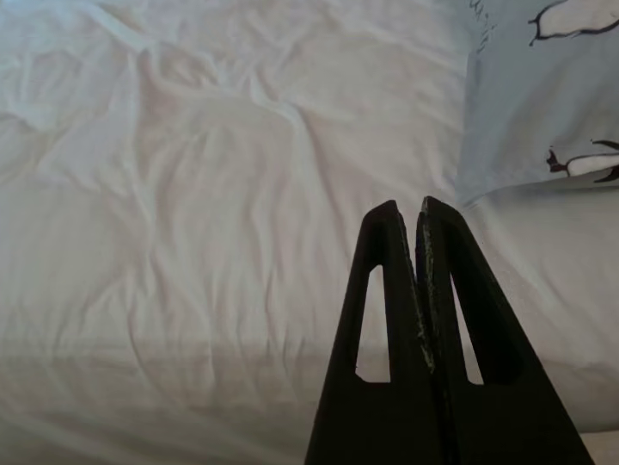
Pixel (585,249) is at a depth of 449 mm.
The segment joining pixel (585,249) and pixel (113,452) has a length of 462 mm.
Pixel (30,455) is at a depth of 540 mm.
The camera is separated from pixel (113,452) by 531 mm.
The estimated distance from pixel (566,246) to pixel (217,308) is 298 mm.
